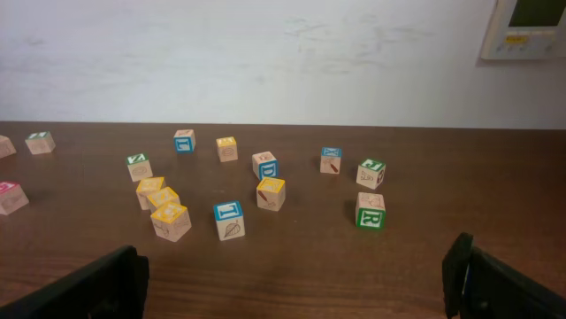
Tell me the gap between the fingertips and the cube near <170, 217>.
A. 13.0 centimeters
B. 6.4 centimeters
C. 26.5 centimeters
C
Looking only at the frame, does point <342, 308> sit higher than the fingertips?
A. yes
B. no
B
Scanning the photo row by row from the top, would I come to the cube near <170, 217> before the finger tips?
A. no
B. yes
B
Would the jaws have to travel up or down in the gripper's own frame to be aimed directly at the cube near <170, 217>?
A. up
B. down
B
